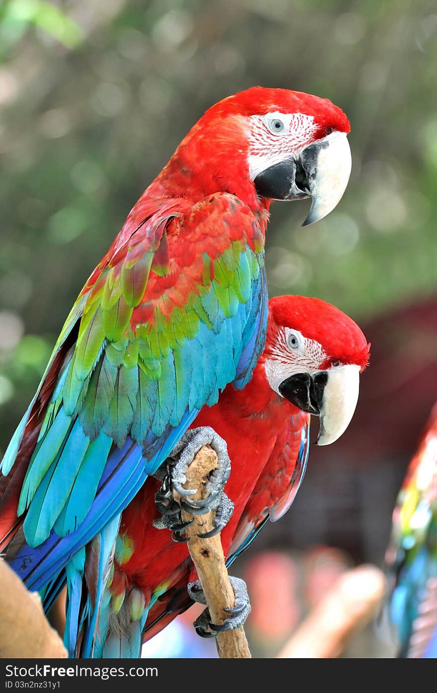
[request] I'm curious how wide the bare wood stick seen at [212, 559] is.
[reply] 25 mm
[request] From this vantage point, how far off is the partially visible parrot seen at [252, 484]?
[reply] 955 mm
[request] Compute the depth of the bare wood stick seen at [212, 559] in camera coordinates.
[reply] 866 mm
